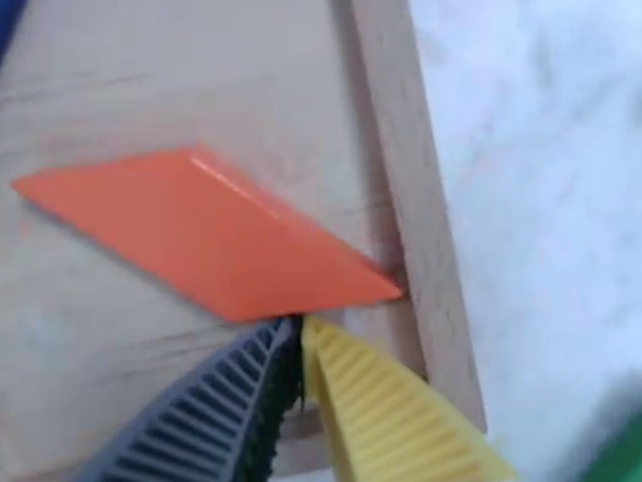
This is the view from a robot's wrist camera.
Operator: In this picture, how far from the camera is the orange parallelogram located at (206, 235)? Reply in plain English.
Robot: Close to 10.8 cm.
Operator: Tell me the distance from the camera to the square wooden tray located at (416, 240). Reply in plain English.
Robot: 10.8 cm.
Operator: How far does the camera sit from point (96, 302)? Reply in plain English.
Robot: About 12.0 cm from the camera.
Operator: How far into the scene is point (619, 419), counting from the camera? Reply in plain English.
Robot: Point (619, 419) sits about 12.6 cm away.
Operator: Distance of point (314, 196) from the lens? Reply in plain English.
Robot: 11.2 cm from the camera.
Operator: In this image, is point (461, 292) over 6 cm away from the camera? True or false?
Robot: true
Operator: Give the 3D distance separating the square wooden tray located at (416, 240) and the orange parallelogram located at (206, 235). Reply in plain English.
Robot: approx 4.0 cm
